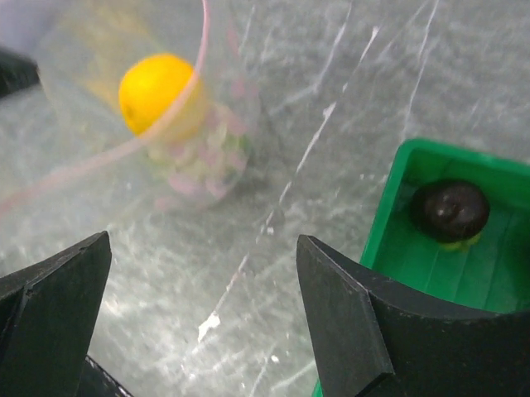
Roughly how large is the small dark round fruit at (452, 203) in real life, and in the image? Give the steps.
True size ~ 6.0 cm
Endpoints: (432, 237), (466, 181)
Apparent size = sqrt((466 - 432)**2 + (237 - 181)**2) = 66 px
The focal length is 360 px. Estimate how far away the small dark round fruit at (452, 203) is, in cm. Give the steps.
Distance from the camera = focal length * true size / apparent size = 360 * 6.0 / 66 = 32.7 cm
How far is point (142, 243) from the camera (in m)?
0.47
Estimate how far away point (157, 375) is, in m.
0.42
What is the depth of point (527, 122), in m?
0.38
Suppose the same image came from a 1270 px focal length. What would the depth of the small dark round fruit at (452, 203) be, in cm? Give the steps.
Distance from the camera = focal length * true size / apparent size = 1270 * 6.0 / 66 = 115.5 cm
